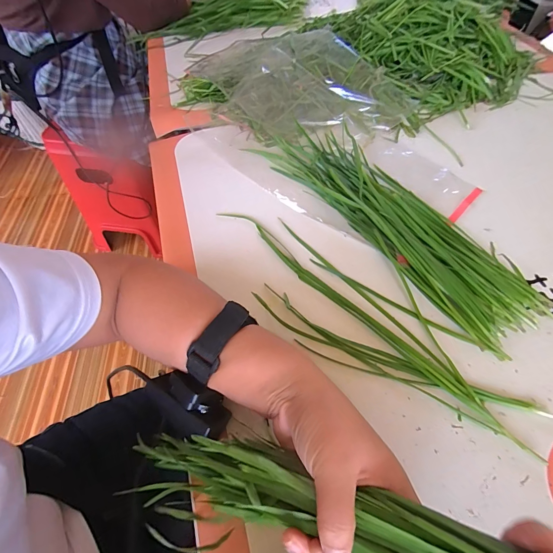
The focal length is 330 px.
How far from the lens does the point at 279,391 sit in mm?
230

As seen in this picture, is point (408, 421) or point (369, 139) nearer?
point (408, 421)

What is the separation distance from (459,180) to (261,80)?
33.7 cm

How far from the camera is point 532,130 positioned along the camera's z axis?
1.602 feet

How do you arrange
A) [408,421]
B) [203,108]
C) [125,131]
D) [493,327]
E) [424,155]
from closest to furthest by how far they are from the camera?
[408,421], [493,327], [424,155], [203,108], [125,131]

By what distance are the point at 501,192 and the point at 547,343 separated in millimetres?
209

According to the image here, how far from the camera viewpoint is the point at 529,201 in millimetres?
412

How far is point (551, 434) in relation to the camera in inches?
10.52

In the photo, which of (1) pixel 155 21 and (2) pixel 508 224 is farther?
(1) pixel 155 21

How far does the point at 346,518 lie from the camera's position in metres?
0.166

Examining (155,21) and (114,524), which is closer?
(114,524)

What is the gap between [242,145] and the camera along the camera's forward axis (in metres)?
0.489

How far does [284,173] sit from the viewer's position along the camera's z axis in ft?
1.496

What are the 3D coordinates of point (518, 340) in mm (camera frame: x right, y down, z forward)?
(231, 61, 313)

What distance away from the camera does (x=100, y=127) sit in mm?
883

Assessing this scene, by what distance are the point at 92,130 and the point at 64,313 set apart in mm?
841

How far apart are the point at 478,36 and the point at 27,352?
73.4 cm

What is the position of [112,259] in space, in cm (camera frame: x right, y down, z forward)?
(-14.8, -1.5, 29.6)

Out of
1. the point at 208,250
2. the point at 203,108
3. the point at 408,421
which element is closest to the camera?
the point at 408,421

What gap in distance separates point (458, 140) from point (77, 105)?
2.884ft

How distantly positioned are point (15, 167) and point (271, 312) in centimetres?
183.3

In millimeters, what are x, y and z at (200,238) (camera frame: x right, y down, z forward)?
(-94, -47, 404)

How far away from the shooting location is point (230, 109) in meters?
0.521
